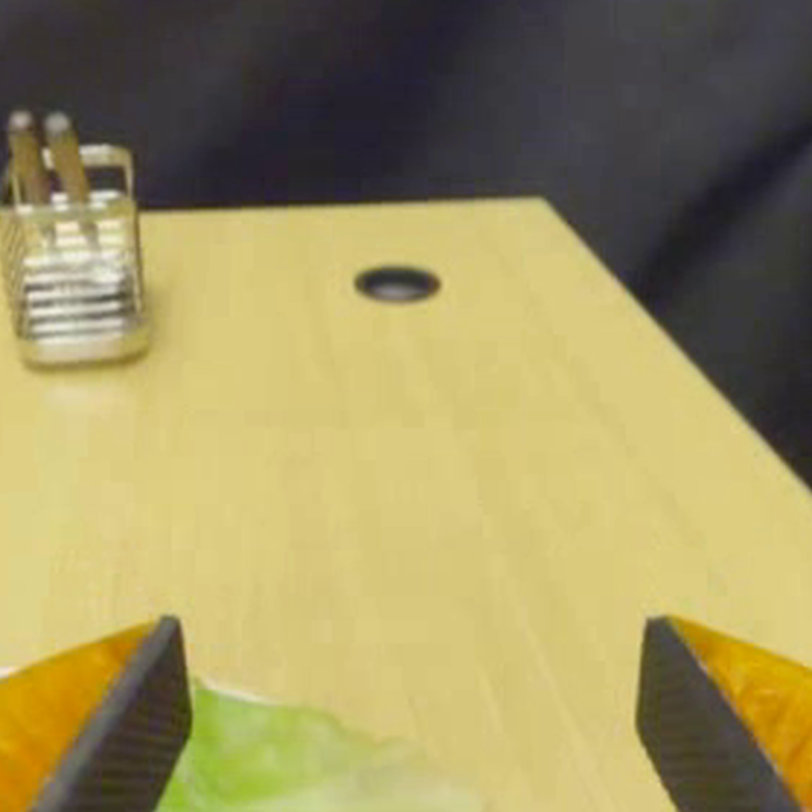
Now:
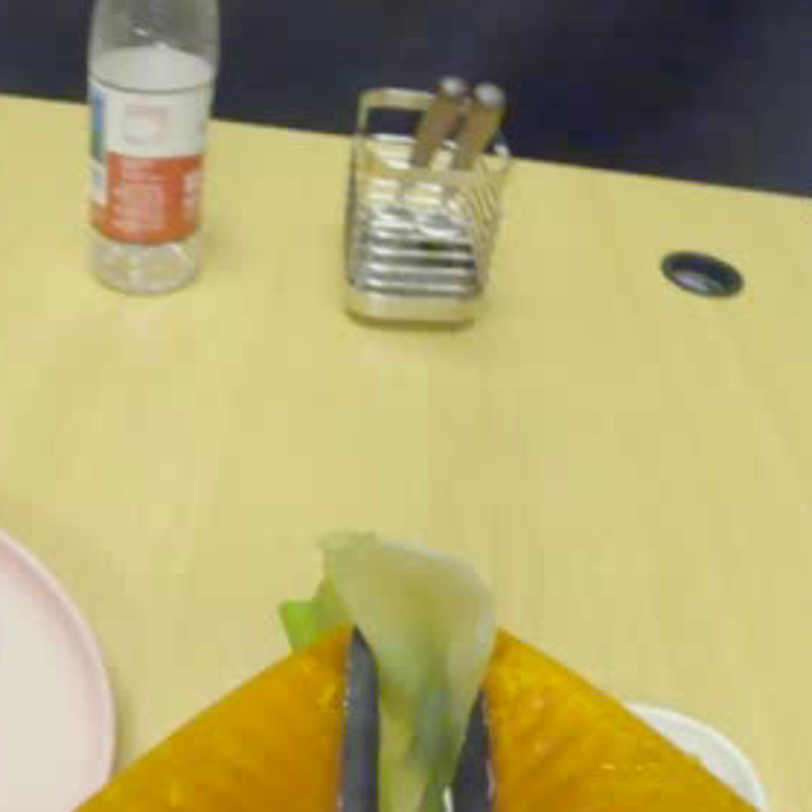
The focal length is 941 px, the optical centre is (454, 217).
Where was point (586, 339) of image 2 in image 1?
[263, 358]
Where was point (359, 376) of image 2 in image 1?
[31, 416]
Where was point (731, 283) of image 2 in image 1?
[429, 288]
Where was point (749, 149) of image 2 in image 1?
[487, 166]
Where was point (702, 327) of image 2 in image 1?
[390, 331]
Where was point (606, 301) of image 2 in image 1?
[291, 321]
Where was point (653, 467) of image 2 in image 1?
[310, 466]
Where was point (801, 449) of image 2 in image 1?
[485, 432]
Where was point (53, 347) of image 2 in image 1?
out of view
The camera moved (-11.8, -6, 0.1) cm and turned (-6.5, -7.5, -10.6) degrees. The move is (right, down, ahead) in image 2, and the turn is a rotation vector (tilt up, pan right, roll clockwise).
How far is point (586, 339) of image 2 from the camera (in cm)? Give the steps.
Same point in image 1: (263, 358)
Lens distortion: too large to triangulate
Depth ≈ 49.5 cm
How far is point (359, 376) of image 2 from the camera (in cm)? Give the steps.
Same point in image 1: (31, 416)
Lens distortion: too large to triangulate
Depth ≈ 44.1 cm
